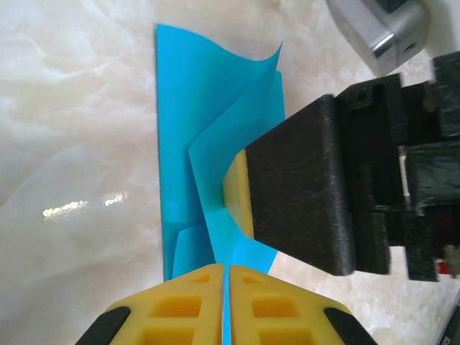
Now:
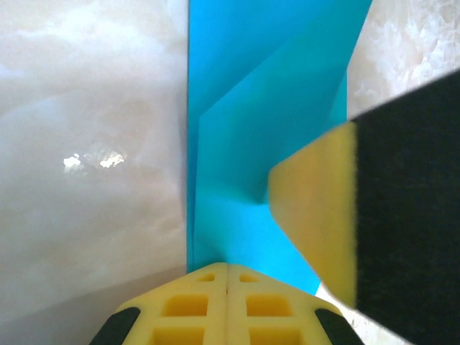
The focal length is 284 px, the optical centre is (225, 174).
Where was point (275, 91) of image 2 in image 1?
[224, 131]
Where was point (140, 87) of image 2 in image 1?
[129, 135]
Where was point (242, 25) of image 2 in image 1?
[196, 90]
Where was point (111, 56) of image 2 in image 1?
[111, 119]
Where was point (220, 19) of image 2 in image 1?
[180, 88]
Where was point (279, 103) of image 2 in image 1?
[227, 139]
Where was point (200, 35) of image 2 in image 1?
[167, 100]
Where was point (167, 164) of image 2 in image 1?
[148, 183]
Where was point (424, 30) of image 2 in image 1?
[356, 75]
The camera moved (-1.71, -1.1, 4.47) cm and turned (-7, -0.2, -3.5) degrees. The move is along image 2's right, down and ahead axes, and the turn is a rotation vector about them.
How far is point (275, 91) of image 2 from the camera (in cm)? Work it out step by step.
Match in image 1: (224, 131)
Lens distortion: small
With the camera's turn undone = (224, 131) rotated by (7, 0.2, 3.5) degrees = (229, 95)
Disparity in x = 229 - 275 = -46 px
Pixels from centre = 229 - 225 = 4 px
Depth = (focal length × move right - pixels from centre × move ahead) / disparity = (284 × (-1.71) - 4 × 4.47) / (-46) = (-485.64 - 17.88) / (-46) = -503.52 / (-46) = 10.9 cm
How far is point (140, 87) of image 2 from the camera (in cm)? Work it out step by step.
Match in image 1: (129, 135)
Lens distortion: small
With the camera's turn undone = (129, 135) rotated by (7, 0.2, 3.5) degrees = (131, 93)
Disparity in x = 131 - 140 = -9 px, too small to triangulate
Estimated depth ≈ 7.7 cm
